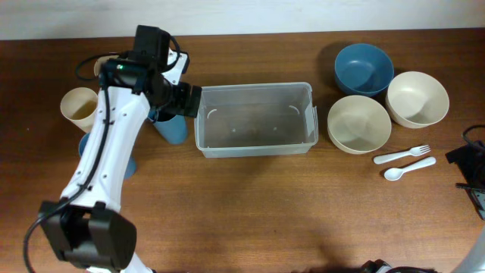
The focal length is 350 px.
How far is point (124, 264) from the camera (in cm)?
47.7
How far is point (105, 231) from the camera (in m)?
0.41
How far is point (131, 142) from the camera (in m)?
0.51
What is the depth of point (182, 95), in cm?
69.3
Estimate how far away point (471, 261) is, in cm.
42.5
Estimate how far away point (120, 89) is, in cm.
50.1
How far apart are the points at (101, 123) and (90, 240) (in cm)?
15.8
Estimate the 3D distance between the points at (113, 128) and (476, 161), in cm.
63.7
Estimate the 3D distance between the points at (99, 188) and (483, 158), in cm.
66.1
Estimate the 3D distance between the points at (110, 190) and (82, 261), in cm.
11.1
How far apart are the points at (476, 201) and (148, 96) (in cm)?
61.3
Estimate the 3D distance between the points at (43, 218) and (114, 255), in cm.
9.7
